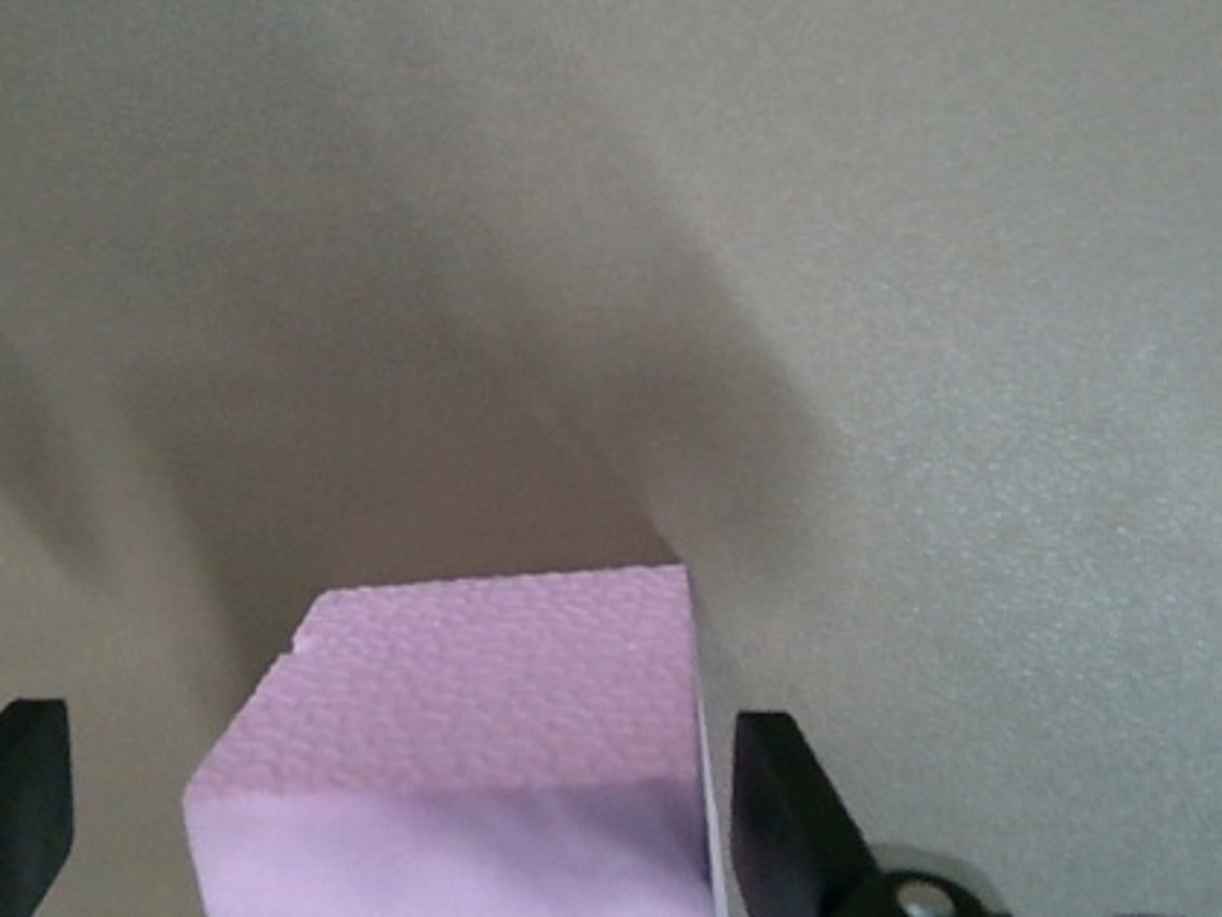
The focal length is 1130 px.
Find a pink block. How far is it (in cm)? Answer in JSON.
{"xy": [449, 807], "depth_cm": 12.5}
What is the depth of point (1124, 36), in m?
0.15
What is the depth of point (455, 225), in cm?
17.1
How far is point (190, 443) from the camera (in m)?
0.18
